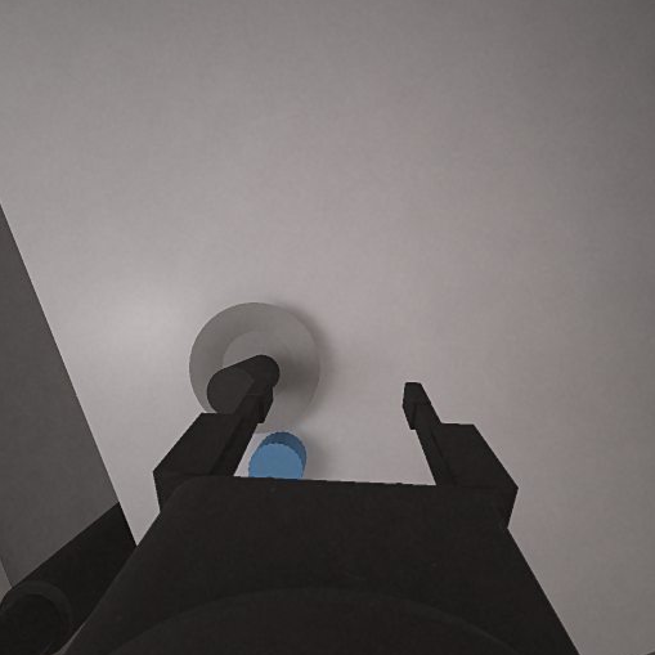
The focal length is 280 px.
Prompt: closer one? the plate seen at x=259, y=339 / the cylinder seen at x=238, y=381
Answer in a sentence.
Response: The cylinder is the nearer one.

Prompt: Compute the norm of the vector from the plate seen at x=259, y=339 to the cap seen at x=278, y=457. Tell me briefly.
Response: Estimated: 0.132m.

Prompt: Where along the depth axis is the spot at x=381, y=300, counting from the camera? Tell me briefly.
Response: 0.330m.

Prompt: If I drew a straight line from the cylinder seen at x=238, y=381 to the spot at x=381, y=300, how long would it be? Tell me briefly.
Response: Estimated: 0.181m.

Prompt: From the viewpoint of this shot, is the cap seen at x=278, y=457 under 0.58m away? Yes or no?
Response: Yes

